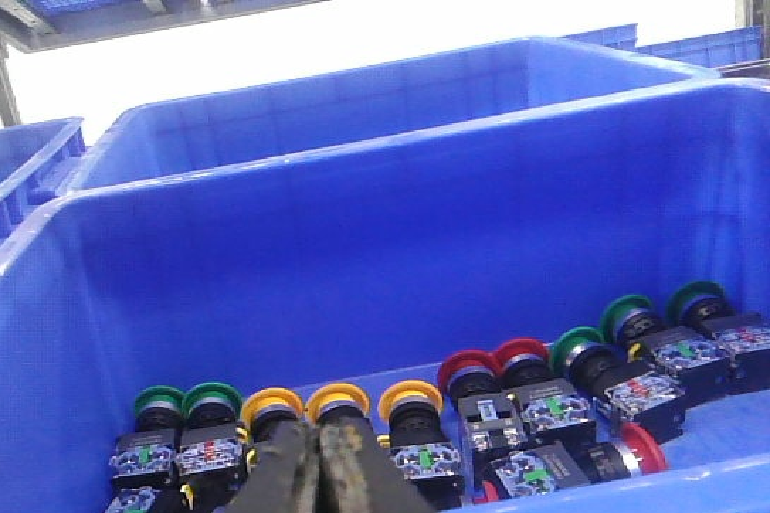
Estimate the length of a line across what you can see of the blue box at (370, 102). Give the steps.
Physical span ~ 42.3 cm
Opposite edges: (86, 153), (638, 56)
Span in pixels = sqrt((638 - 86)**2 + (153 - 56)**2) = 560 px
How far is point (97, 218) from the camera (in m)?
0.411
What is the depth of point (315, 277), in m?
0.442
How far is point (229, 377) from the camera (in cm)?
46.8
